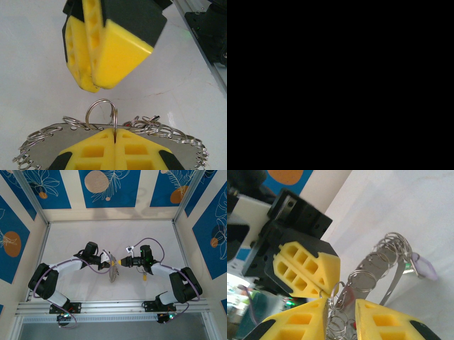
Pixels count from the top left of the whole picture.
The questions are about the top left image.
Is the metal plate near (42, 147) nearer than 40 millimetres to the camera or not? no
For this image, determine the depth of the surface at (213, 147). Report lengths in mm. Around 205 millimetres.
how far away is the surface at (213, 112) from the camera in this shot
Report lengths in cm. The camera is 23.7 centimetres from the surface at (213, 112).
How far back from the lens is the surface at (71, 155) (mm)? Approximately 61 millimetres.
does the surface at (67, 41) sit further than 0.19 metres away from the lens no
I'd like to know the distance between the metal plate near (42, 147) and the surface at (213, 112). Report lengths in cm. It comes to 26.2 centimetres.
